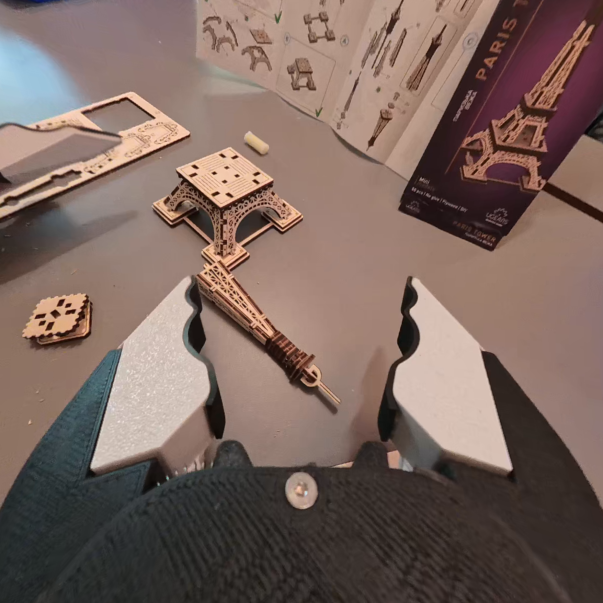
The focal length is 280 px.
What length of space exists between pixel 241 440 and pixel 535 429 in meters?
0.128

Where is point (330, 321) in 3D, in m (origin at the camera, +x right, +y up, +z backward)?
(0.020, -0.013, -0.188)

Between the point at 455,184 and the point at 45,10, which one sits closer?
the point at 455,184

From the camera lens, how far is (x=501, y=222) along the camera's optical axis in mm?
229

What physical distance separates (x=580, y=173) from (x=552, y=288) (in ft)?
0.667

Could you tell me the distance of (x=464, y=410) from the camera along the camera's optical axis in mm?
68

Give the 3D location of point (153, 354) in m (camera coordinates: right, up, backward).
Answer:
(-0.044, -0.015, -0.083)

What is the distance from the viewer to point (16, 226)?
0.626ft

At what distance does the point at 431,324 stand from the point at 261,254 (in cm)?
14.1

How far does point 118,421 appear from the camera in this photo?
0.065m

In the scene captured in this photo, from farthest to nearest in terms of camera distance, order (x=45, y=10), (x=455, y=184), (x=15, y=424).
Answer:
(x=45, y=10) → (x=455, y=184) → (x=15, y=424)

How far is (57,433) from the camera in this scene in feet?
0.205

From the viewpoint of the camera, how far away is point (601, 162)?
1.102ft

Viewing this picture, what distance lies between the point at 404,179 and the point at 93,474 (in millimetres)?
303

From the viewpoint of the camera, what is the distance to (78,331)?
16.0cm

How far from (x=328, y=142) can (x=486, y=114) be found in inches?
5.47

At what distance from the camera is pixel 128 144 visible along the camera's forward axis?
0.788 ft

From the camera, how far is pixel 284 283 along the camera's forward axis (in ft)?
0.649

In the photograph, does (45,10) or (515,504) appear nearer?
(515,504)

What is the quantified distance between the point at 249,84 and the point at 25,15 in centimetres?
28.7

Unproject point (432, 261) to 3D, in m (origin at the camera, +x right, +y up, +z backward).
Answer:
(0.107, 0.034, -0.225)

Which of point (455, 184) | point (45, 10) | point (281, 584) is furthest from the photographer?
point (45, 10)
